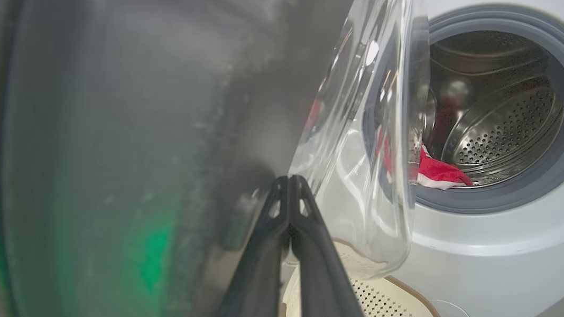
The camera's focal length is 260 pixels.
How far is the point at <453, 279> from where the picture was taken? 50.7cm
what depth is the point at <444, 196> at 47.8cm
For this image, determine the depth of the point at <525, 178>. 40.2cm
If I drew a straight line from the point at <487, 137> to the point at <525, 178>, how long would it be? 32.6cm
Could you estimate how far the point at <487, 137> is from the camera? 67.3cm
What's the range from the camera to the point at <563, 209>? 38.0cm
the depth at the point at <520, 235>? 42.4cm
